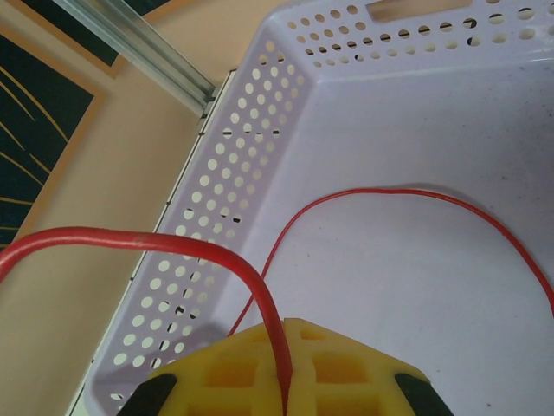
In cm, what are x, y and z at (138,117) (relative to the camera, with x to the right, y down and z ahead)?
(-19.2, -13.0, 47.1)

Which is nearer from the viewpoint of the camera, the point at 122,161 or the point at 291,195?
the point at 291,195

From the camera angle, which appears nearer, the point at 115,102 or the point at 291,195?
the point at 291,195

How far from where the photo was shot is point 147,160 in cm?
48.6

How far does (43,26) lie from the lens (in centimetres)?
38.3

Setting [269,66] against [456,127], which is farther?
[269,66]

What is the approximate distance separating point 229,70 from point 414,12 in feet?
0.958

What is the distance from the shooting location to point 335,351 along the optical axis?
0.071 meters

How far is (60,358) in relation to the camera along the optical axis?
16.95 inches

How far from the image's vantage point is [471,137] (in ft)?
0.735

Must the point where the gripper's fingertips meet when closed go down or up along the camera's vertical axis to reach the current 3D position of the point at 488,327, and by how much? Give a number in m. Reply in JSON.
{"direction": "down", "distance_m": 0.026}

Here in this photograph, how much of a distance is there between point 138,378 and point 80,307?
0.788ft

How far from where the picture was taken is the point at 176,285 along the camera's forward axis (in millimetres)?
274

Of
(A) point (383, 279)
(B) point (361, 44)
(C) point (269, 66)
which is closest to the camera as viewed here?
(A) point (383, 279)

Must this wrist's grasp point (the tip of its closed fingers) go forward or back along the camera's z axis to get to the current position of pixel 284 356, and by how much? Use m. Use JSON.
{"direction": "back", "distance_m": 0.026}

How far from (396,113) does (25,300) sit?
1.480 feet

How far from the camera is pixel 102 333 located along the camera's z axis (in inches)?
16.05

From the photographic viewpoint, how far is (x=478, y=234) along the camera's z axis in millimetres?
199

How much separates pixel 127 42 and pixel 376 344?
1.479ft

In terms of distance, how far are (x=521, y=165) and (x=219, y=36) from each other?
0.349 meters

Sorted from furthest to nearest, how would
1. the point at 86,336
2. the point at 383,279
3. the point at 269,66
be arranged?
the point at 86,336, the point at 269,66, the point at 383,279

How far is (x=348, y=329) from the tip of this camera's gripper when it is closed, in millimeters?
145

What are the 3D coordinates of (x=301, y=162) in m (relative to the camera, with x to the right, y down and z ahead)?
(0.023, -0.045, 0.311)

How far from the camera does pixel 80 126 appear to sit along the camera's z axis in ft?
1.387

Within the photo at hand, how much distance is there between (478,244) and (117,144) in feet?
1.421

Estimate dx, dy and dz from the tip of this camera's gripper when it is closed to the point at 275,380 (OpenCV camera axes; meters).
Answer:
(-0.002, -0.004, -0.032)

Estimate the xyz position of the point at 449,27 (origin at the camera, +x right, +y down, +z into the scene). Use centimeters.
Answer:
(11.6, -12.4, 22.8)
